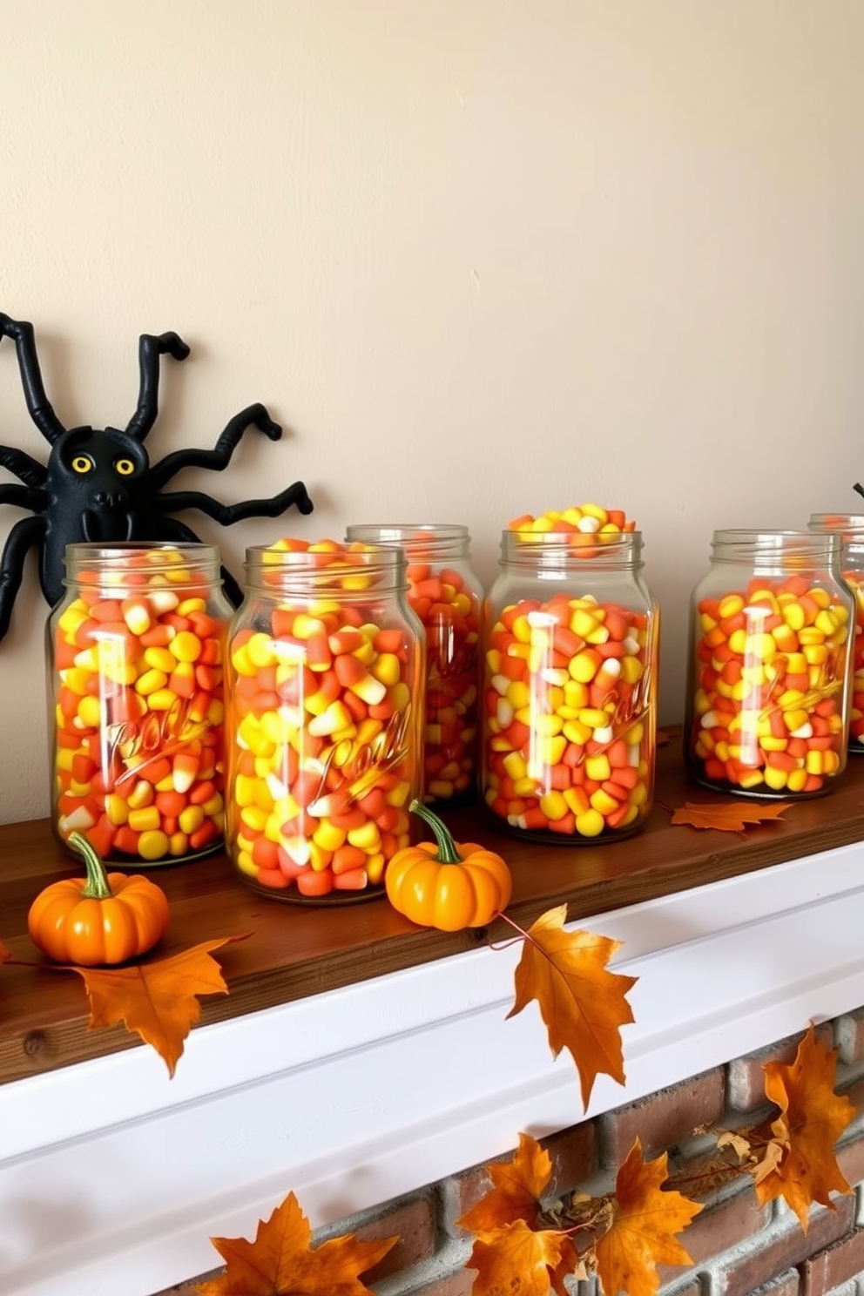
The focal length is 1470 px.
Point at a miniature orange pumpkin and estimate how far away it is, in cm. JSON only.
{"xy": [447, 880], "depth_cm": 65.3}
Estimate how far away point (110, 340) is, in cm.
79.0
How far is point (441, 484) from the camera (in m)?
0.915
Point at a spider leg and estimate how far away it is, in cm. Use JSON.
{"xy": [232, 516], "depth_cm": 82.7}
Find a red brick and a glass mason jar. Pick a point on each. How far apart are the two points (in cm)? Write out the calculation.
Red brick: pixel (661, 1117), depth ≈ 81.1 cm
Glass mason jar: pixel (321, 719), depth ≈ 66.3 cm
Gap in the image plane ≈ 28.8 cm
Depth gap = 81.1 − 66.3 = 14.8 cm
Straight-line distance = √(gap in the image plane² + depth gap²) = √(28.8² + 14.8²) = 32.4 cm
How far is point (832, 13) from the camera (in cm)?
106.2
